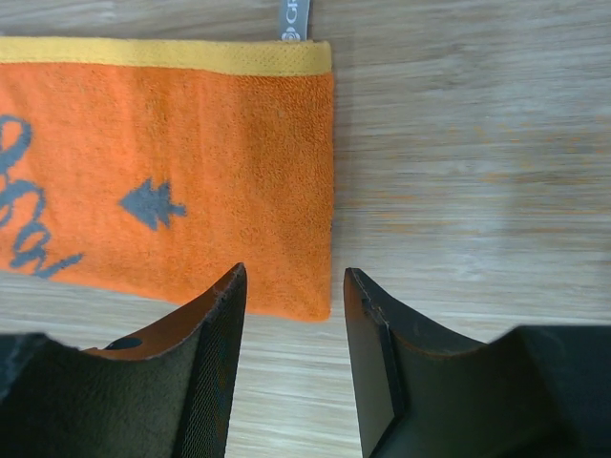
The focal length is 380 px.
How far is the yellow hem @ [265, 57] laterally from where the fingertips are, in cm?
Left 1.1 centimeters
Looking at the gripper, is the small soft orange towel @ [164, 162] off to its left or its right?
Left
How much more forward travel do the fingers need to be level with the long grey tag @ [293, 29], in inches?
Roughly 2.8 inches
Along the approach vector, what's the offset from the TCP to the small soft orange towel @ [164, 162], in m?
Roughly 0.052 meters
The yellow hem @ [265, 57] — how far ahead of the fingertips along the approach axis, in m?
Roughly 0.054 meters
